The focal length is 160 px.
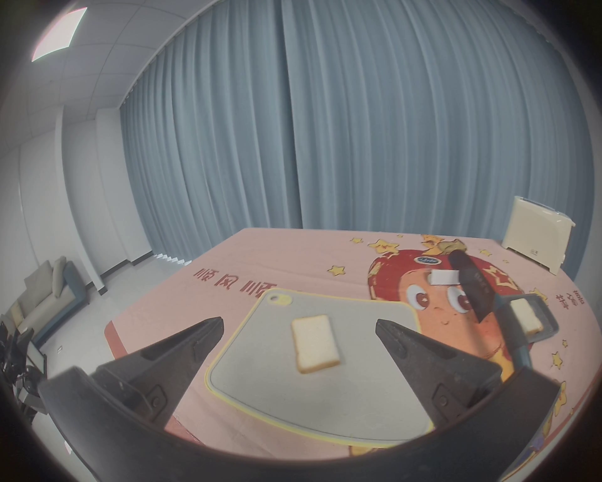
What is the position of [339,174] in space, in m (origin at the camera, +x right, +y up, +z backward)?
(0.225, 0.395, -0.903)

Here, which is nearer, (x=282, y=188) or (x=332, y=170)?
(x=332, y=170)

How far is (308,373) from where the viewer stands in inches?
6.04

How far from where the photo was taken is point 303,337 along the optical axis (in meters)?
0.192

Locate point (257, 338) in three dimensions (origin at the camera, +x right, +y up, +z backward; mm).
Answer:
(-60, -136, -202)

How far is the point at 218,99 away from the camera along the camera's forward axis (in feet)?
2.995

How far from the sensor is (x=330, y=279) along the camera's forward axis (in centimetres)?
31.4

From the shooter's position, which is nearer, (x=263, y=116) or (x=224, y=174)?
(x=263, y=116)

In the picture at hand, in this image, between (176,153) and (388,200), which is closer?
(388,200)

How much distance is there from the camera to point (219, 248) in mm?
513

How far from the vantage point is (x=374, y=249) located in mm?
397

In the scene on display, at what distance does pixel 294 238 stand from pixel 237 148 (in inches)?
37.28

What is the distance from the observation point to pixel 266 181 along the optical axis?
1072 millimetres

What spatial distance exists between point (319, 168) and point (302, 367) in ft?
3.211

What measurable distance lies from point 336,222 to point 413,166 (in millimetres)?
567

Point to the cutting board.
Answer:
(377, 393)

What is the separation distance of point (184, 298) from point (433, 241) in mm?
657

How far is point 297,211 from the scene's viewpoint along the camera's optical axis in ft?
3.571
